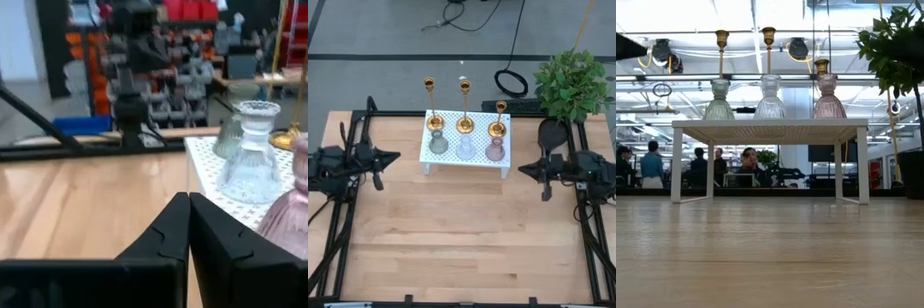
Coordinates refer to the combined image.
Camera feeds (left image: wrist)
- Distance (the surface at (155, 47), the surface at (54, 61)): 4.024 m
- depth to the surface at (36, 166): 0.677 m
- the surface at (261, 177) camera range: 0.274 m
- the surface at (54, 61) depth from viewpoint: 4.042 m
